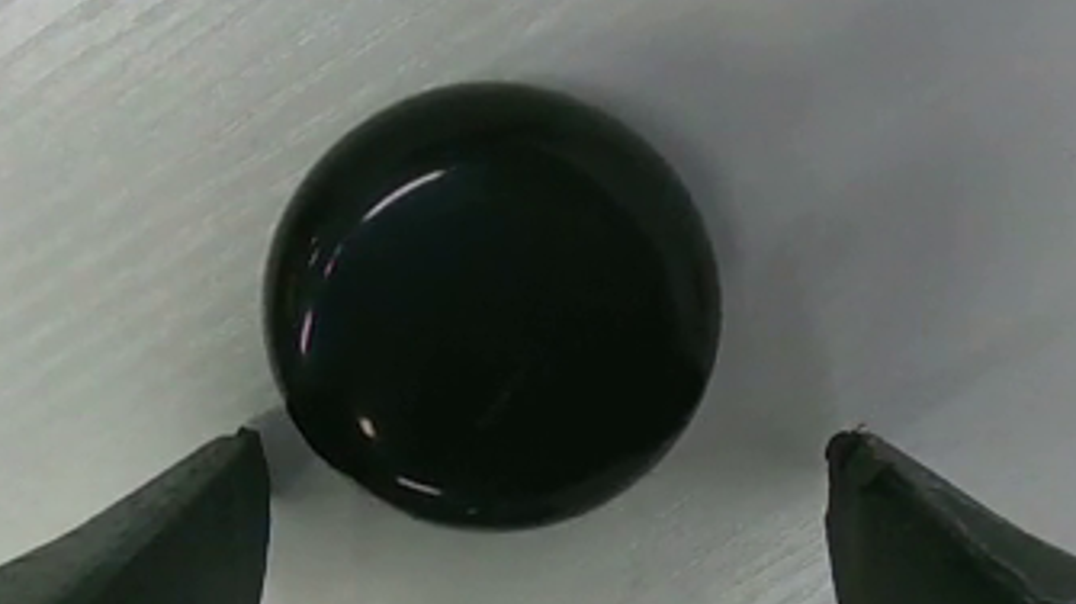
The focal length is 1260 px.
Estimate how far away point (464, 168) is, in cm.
12.5
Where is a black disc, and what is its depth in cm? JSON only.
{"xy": [493, 277], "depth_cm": 12.6}
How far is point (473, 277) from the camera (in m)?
0.126
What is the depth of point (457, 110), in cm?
12.7
